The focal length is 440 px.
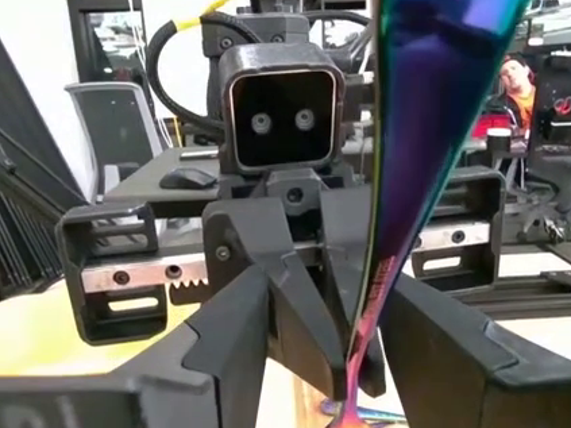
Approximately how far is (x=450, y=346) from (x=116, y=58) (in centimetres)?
354.9

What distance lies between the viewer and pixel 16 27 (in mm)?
2779

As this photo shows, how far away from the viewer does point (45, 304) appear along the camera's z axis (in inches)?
16.82

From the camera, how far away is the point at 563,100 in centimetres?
186.6

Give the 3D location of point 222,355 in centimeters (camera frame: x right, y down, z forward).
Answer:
(-0.9, 2.0, 6.3)

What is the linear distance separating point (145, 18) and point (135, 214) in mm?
2798

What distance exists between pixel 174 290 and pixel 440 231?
11.7 centimetres

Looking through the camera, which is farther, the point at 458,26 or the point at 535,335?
the point at 535,335

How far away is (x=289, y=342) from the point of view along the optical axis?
12.8 centimetres

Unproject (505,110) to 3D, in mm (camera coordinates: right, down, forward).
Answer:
(1158, -548, 2280)

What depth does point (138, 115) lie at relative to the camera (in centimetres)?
190.9

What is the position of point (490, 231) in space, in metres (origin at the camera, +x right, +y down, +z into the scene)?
(0.090, 0.008, 0.192)

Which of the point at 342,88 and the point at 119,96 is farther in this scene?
the point at 119,96

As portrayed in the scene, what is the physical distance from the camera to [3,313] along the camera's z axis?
1.359 feet

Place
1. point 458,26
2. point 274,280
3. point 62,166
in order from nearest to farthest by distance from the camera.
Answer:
point 458,26
point 274,280
point 62,166

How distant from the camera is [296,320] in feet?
0.401

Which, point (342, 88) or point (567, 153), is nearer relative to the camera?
point (342, 88)

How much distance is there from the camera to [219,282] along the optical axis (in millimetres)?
166

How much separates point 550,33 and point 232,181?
396.2 centimetres

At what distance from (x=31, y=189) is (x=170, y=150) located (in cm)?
89.6

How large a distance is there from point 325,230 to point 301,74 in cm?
6.7

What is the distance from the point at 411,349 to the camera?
83 millimetres

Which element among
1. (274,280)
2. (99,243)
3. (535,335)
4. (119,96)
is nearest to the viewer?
(274,280)
